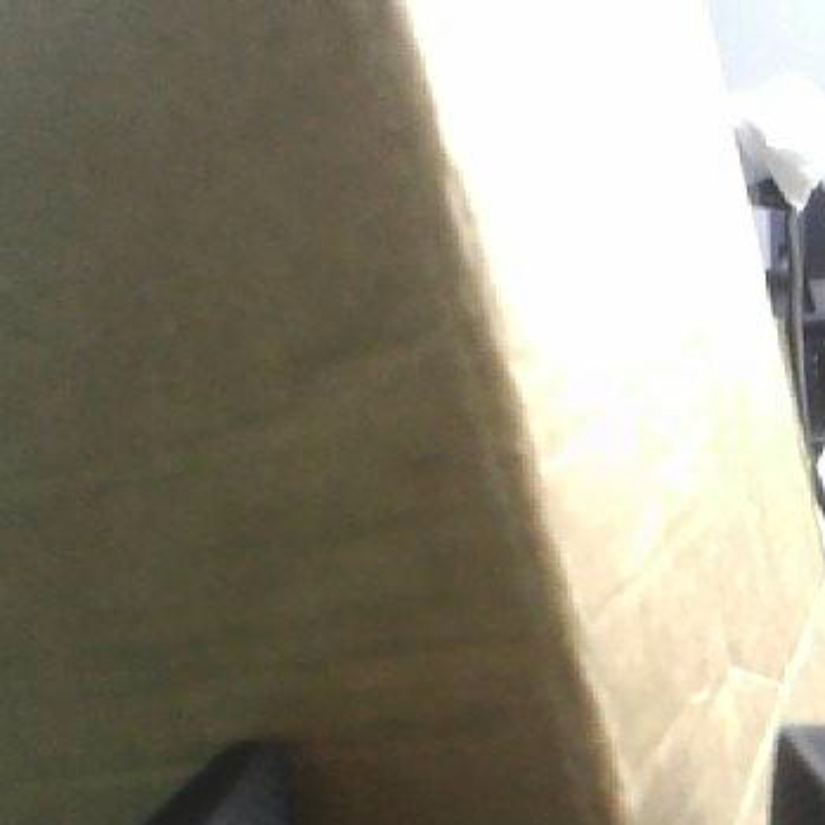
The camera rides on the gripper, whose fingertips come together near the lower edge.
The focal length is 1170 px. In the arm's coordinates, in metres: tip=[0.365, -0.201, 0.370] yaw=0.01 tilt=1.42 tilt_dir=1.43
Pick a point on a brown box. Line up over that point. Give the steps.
Brown box: at (128, 358)
Where the gripper would land: (535, 816)
Error right in the image ≈ -0.058 m
Error up in the image ≈ 0.015 m
Image right, in the arm's axes = (cos(yaw), sin(yaw)) = (cos(0.01), sin(0.01)) = (1.000, 0.010)
Image up, in the arm's axes = (-sin(yaw), cos(yaw)) = (-0.010, 1.000)
Move = error right · image right + error up · image up = -0.058 · (1.000, 0.010) + 0.015 · (-0.010, 1.000) = (-0.058, 0.014) m
Target = tip + move = (0.365, -0.201) + (-0.058, 0.014) = (0.307, -0.187) m
Distance to move = √((-0.058)² + 0.014²) = 0.060 m
Lined up already (within 0.02 m)? 0.060 ≥ 0.02, so no
